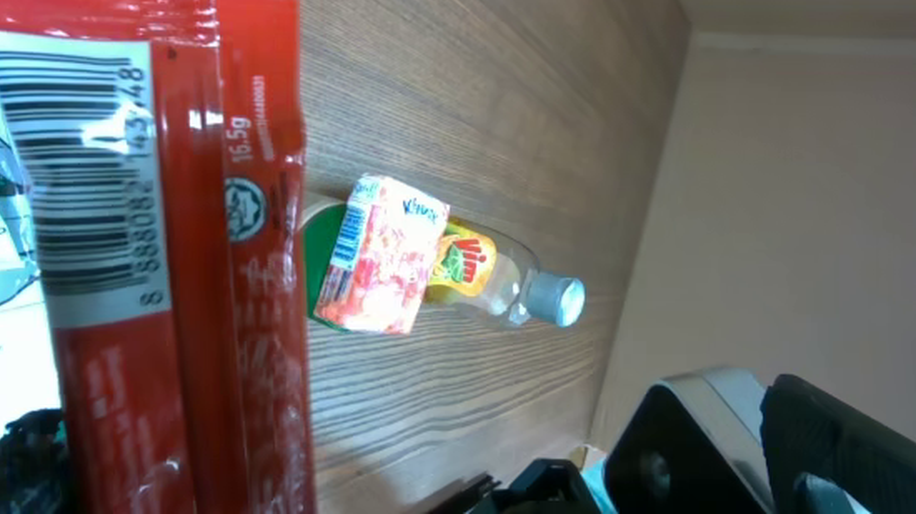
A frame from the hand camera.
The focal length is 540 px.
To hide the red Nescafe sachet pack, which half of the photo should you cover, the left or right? Left
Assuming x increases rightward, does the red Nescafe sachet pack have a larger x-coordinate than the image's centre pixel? No
